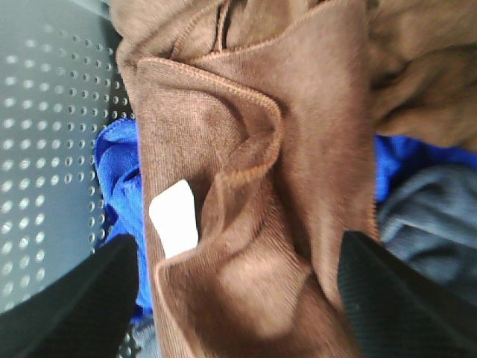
### In a left-to-right scan of the image, is the blue cloth at (120,171) met after or before the midpoint? Return JSON.
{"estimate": "before"}

### To push the grey-blue fabric at (432,209) out of the shot without it ever being centred, should the camera turn right or left? Return JSON.
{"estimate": "left"}

### If this photo were printed on thin paper, held up to a light and viewed from the back, on which side would the grey-blue fabric at (432,209) be: left or right? Return JSON.
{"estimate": "left"}

### With the camera turning leftward, would whatever is at the centre of the current view leave the shot earlier or later than the basket at (52,112)? Return JSON.
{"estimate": "earlier"}

